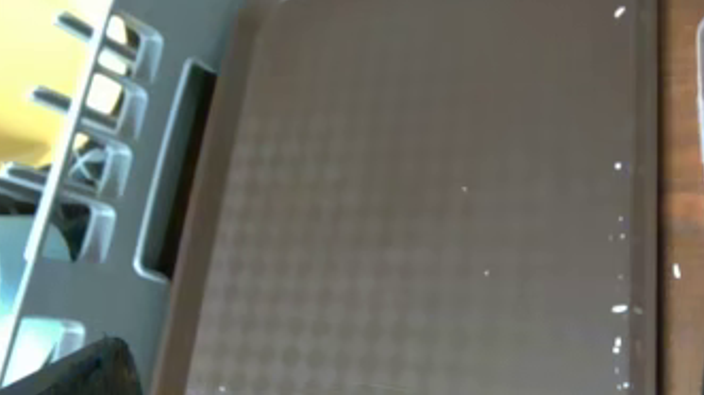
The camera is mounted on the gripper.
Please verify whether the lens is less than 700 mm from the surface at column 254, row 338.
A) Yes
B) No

A)

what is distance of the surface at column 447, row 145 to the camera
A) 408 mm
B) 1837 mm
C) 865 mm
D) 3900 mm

A)

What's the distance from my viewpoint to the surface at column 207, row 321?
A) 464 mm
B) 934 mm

A)

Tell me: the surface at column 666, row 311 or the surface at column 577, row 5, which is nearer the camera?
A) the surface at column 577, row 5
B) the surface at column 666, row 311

B)

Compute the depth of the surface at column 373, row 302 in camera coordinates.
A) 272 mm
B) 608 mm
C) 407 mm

C)

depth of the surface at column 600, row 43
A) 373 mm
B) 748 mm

A)

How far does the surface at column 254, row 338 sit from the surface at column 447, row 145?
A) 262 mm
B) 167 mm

B)

